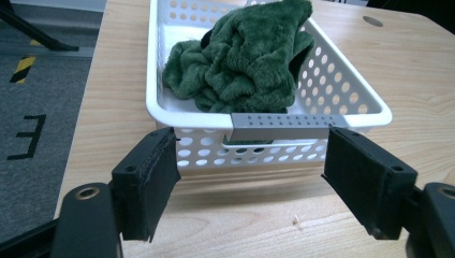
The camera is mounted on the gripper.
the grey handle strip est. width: 0.6 in
